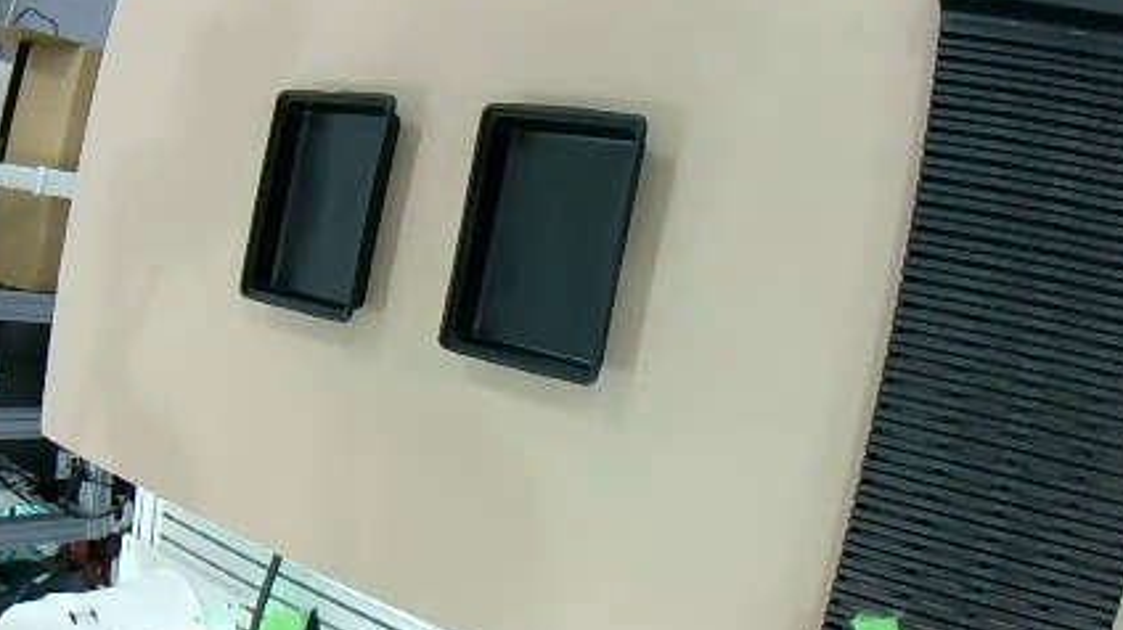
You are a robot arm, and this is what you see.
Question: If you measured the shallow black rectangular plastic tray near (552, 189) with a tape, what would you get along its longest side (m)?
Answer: 0.189 m.

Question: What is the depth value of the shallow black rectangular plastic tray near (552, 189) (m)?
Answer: 0.695 m.

